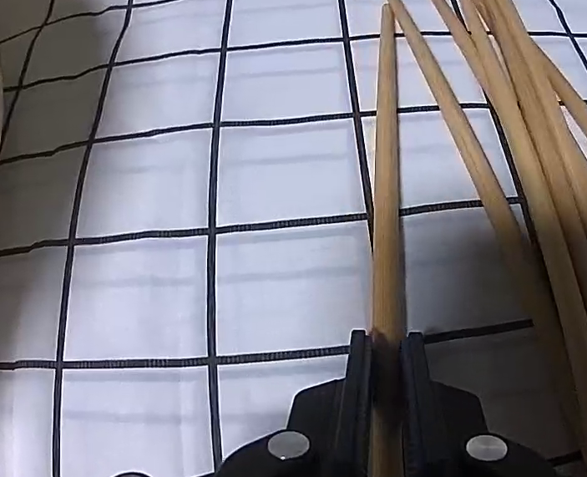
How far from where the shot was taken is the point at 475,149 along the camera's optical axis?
15.4cm

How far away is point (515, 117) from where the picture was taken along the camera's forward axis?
0.15 meters

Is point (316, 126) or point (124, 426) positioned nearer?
point (124, 426)

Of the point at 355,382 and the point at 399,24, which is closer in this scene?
the point at 355,382

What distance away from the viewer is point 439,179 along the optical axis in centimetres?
15.2

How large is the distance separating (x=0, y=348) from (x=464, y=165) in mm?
158

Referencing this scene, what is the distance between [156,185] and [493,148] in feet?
0.36

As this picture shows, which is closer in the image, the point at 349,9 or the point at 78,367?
the point at 78,367

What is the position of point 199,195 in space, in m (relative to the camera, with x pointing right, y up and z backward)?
(-0.029, 0.013, -0.158)

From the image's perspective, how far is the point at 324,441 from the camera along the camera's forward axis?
0.276 ft

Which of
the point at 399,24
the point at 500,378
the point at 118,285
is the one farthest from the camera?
the point at 399,24

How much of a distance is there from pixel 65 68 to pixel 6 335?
4.44 inches

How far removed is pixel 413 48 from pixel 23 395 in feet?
0.58

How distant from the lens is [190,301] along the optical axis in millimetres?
142

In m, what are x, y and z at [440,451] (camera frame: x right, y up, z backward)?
(0.023, -0.036, -0.077)

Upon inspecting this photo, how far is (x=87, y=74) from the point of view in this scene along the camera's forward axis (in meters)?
0.19

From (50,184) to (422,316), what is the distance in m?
0.13

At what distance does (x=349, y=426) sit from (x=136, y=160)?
118mm

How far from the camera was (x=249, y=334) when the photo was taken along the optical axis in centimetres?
13.6

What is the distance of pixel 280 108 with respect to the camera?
171 millimetres

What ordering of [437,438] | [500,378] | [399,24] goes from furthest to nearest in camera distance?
1. [399,24]
2. [500,378]
3. [437,438]

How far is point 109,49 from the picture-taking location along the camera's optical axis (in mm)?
196

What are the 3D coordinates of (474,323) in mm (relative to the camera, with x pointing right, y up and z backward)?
(48, -23, -130)
